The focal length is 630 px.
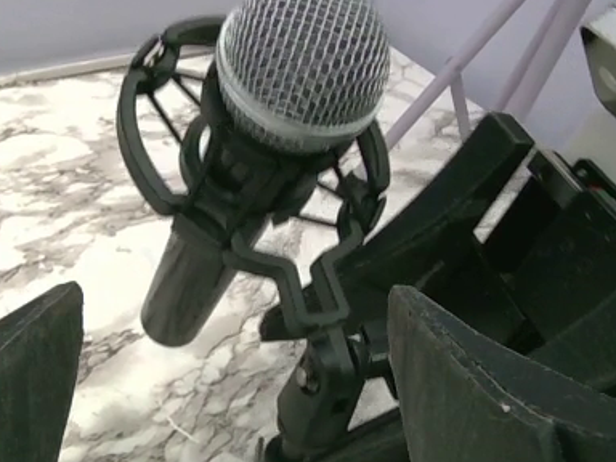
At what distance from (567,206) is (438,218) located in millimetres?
43

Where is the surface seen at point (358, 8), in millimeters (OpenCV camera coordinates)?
(13, -58, 163)

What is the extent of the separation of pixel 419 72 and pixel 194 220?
71.4 cm

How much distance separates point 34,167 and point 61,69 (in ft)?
0.556

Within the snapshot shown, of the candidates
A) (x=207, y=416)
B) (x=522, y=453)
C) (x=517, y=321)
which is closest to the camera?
(x=522, y=453)

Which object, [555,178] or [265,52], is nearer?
[265,52]

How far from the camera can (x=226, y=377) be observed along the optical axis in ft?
1.392

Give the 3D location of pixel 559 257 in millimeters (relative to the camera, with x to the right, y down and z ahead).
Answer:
(83, 9, 216)

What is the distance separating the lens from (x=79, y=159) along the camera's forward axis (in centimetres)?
54.8

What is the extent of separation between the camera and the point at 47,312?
0.399 ft

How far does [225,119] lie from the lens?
17.3 centimetres

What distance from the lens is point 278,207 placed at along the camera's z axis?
19.7 centimetres

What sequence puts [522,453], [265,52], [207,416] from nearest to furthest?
1. [522,453]
2. [265,52]
3. [207,416]

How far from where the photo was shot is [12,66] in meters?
0.636

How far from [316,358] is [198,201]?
0.061m

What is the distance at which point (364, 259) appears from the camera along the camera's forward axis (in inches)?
9.36

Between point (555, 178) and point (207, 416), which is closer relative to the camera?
point (555, 178)

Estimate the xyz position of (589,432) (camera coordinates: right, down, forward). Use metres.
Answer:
(0.029, 0.021, 0.067)

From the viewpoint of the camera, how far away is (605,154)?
0.701 ft

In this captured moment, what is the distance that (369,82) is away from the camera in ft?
0.549

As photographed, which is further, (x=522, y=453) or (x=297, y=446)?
(x=297, y=446)

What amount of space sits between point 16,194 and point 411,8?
0.625m

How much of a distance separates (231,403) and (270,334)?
18.0 centimetres
